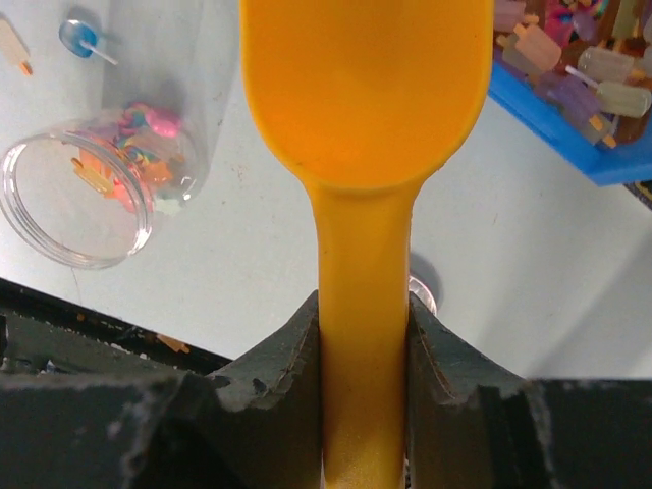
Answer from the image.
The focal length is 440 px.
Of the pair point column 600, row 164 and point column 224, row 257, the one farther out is point column 224, row 257.
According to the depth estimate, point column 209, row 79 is 31.3 cm from the camera.
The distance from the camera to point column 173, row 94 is 32.1 cm.
